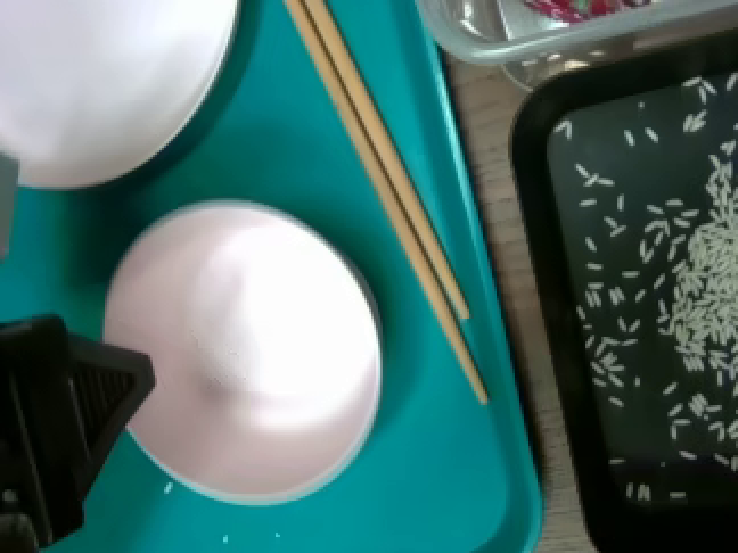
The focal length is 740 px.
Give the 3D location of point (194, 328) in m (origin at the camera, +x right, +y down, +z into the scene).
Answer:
(-0.079, 0.024, 0.339)

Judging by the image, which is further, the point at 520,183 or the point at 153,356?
the point at 153,356

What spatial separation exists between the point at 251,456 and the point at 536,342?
0.140 m

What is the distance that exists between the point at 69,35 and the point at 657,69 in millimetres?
256

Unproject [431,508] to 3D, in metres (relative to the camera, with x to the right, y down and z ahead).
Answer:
(0.028, 0.103, 0.324)

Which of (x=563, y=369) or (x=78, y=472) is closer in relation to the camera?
(x=78, y=472)

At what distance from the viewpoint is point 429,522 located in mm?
325

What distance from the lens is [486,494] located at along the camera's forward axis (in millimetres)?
315

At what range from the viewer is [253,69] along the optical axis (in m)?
0.320

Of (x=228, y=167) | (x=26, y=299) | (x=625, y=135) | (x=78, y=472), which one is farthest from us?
(x=26, y=299)

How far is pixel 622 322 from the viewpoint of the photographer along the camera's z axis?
28.8 centimetres

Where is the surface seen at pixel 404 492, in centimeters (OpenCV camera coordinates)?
(1.6, 9.6, 32.7)

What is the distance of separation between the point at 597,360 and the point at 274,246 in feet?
0.468

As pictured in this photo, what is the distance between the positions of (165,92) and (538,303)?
18.7cm

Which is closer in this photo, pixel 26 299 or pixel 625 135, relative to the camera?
pixel 625 135

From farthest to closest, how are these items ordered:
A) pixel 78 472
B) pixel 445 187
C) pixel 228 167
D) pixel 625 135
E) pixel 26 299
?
pixel 26 299 > pixel 228 167 > pixel 445 187 > pixel 625 135 > pixel 78 472

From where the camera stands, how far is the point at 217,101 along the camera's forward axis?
0.327 meters

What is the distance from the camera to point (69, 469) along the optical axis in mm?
222

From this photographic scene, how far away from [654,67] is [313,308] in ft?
0.550

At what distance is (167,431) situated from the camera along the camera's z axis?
1.109ft

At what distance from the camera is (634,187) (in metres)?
0.280

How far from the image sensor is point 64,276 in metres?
0.364

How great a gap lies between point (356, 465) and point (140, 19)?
0.220 metres
